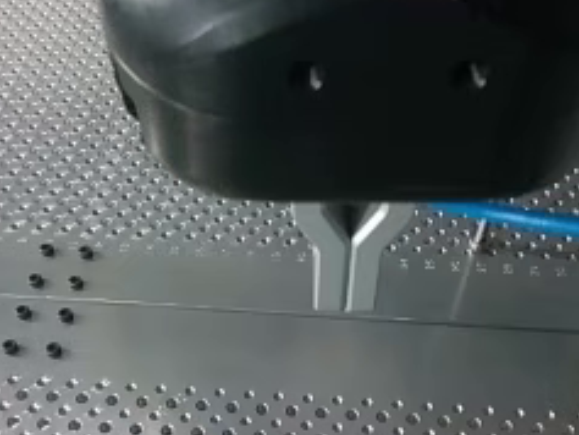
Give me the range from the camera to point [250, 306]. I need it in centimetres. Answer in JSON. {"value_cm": 54.4}
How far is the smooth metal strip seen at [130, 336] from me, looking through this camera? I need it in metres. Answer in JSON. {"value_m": 0.524}
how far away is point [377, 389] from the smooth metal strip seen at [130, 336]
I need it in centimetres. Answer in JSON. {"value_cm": 17.8}
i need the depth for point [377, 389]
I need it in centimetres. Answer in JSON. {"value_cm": 49.7}
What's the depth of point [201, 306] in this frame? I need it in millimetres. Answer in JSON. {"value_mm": 543}
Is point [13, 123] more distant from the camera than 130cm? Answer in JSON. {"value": false}
